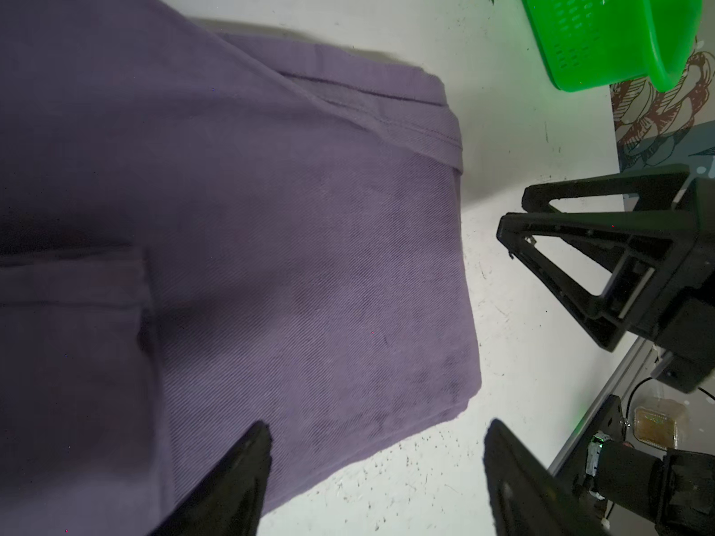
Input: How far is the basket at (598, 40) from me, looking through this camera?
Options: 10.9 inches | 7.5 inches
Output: 10.9 inches
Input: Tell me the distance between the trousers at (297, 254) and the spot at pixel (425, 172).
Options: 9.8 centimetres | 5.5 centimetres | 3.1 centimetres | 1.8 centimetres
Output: 9.8 centimetres
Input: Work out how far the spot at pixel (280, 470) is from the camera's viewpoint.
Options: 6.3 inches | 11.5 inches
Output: 6.3 inches
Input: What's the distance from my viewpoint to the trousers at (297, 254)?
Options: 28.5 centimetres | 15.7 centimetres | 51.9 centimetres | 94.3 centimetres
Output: 15.7 centimetres
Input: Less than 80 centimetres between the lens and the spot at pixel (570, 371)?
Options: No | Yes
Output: Yes
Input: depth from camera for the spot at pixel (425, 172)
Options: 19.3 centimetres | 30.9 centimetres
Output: 19.3 centimetres
